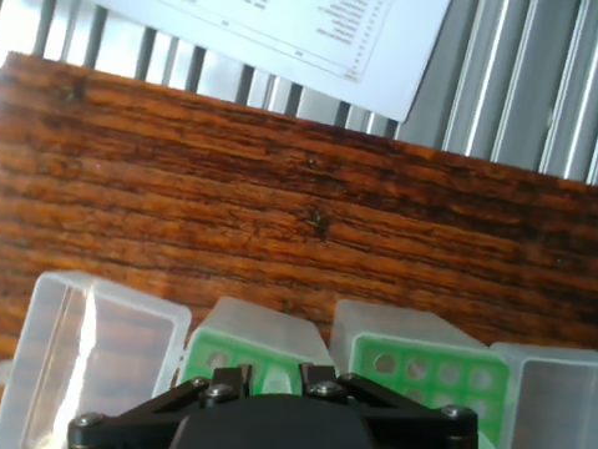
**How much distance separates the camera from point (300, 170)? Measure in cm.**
From the lens, point (300, 170) is about 44.2 centimeters away.

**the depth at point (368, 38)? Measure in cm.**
The distance from the camera to point (368, 38) is 43.9 centimeters.

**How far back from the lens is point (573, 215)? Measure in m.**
The distance between the lens and point (573, 215) is 0.452 meters.

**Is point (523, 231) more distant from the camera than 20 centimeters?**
Yes.

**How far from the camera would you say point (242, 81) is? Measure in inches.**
Seen from the camera, point (242, 81) lies at a depth of 17.2 inches.

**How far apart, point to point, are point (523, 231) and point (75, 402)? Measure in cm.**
The distance separating point (523, 231) and point (75, 402) is roughly 37.7 centimeters.

